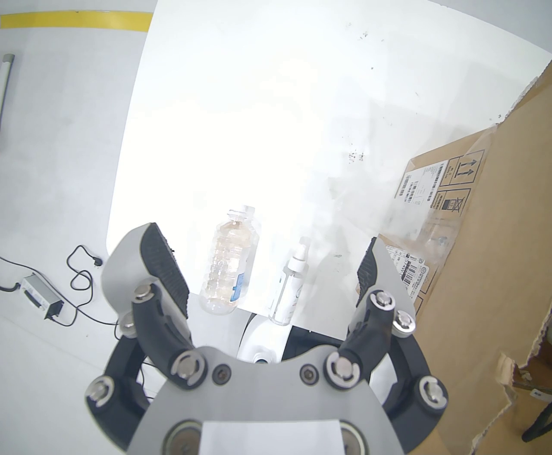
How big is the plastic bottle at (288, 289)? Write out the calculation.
True size ~ 14.0 cm
Edges: (277, 324), (303, 244)
Apparent size = sqrt((303 - 277)**2 + (324 - 244)**2) = 84 px
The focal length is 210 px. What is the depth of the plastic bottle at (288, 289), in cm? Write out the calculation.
Depth = focal length * true size / apparent size = 210 * 14.0 / 84 = 35.0 cm
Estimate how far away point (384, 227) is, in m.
0.338
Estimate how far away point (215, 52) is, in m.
0.330
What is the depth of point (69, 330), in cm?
112.2
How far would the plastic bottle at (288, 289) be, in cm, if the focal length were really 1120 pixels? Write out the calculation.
Depth = focal length * true size / apparent size = 1120 * 14.0 / 84 = 186.7 cm
